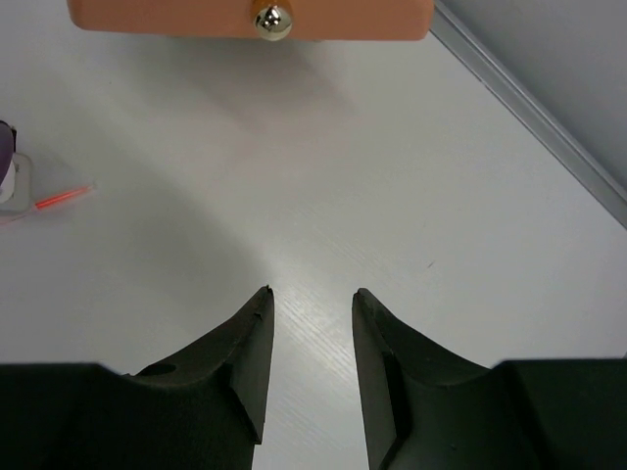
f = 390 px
I need to center on the small metal knob. Shift left or right?
=> left
Would the gripper still be short of the small metal knob after advancing 20 centimetres in the direction it points?
=> nope
